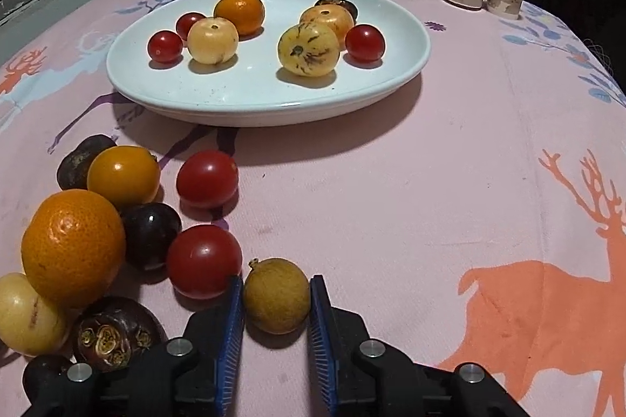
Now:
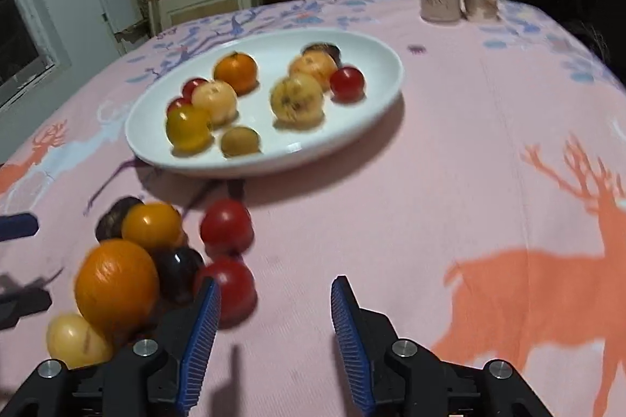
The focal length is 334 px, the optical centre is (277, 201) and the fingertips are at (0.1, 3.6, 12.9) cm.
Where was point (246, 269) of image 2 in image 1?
[232, 239]
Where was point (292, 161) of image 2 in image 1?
[295, 117]
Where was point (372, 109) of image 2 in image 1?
[390, 77]
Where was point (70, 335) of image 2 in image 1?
[16, 305]
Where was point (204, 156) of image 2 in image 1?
[192, 97]
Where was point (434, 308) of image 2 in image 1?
[447, 315]
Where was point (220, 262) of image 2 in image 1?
[201, 227]
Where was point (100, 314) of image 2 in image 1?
[49, 284]
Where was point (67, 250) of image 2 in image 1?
[24, 192]
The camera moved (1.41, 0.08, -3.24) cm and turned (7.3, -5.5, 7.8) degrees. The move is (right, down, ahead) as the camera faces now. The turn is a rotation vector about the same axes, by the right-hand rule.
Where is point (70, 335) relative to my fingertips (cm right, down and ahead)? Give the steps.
In image 1: (16, 305)
Lens distortion: large, but it mostly cancels out here
Corrected for the turn = (16, 305) rotated by (-7.3, 5.5, -7.8) degrees = (71, 378)
Shift in y = 378 − 335 = 43 px
Pixels from centre = 378 − 201 = 177 px
Depth = (focal length × move down − pixels from centre × move ahead) / shift = (334 × 0.08 − 177 × (-3.24)) / 43 = (26.72 − (-573.48)) / 43 = 600.2 / 43 = 14.0 cm
Right of the camera ≈ -10.8 cm
Down from the camera ≈ 7.0 cm
From the fingertips = (right, down, depth) − fingertips = (-10.8, 7.0, 14.0) − (0.1, 3.6, 12.9) = (-10.9, 3.4, 1.1) cm
Between the fingers? no
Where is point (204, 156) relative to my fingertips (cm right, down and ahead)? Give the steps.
In image 1: (192, 97)
Lens distortion: too large to triangulate
Depth ≈ 26.1 cm
Right of the camera ≈ -5.9 cm
Down from the camera ≈ -3.7 cm
From the fingertips = (right, down, depth) − fingertips = (-5.9, -3.7, 26.1) − (0.1, 3.6, 12.9) = (-6.0, -7.3, 13.2) cm
Between the fingers? no
